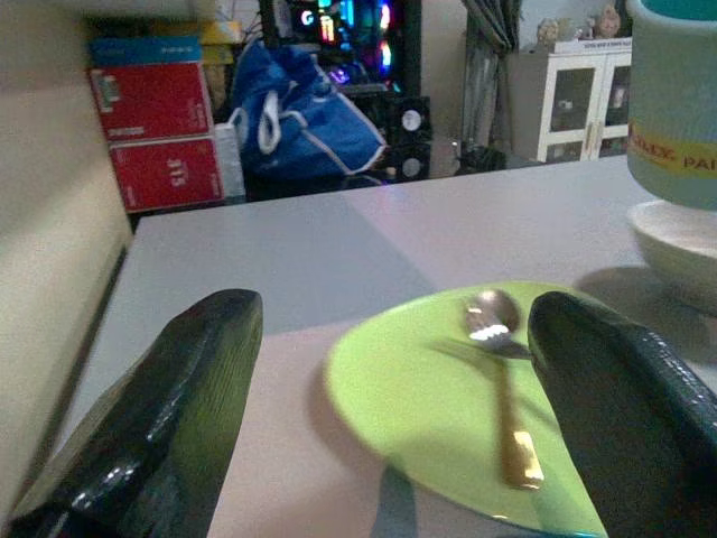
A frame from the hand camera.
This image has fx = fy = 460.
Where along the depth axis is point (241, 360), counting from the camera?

Depth: 86 millimeters.

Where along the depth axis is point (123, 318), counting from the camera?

Depth: 397 millimeters.

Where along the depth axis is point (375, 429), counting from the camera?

Depth: 245 millimeters.

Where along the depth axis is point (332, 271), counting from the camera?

Depth: 466 millimeters.

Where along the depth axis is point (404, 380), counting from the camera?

Depth: 287 millimeters.

